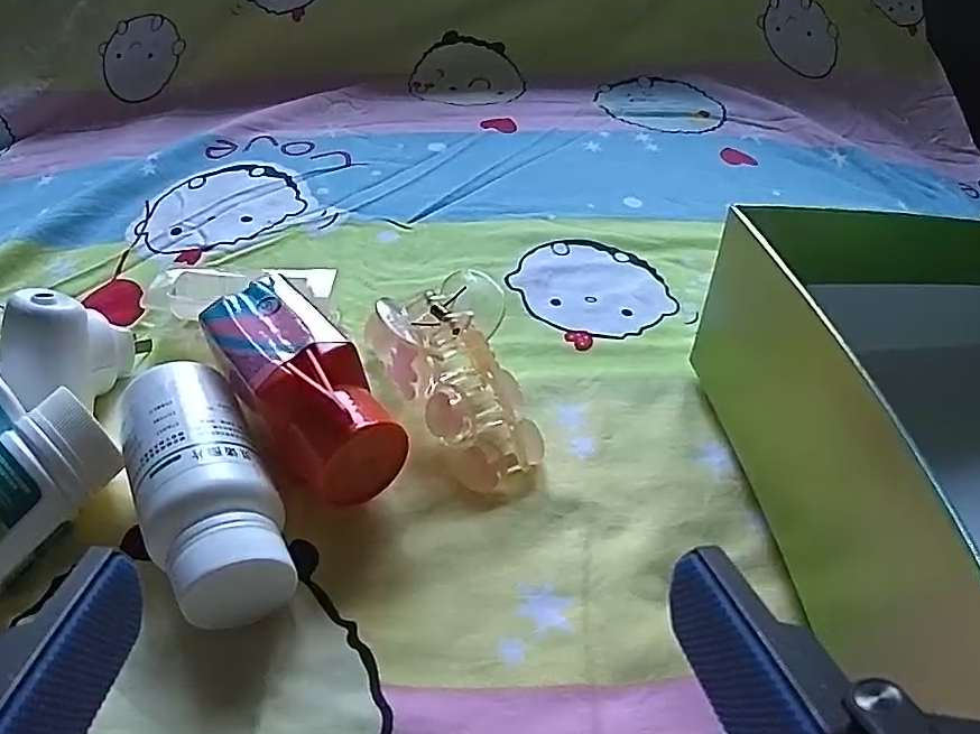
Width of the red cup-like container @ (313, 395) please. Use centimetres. 3.8 cm
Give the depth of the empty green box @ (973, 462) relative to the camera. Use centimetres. 21.4 cm
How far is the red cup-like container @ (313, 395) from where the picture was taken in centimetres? 20.6 cm
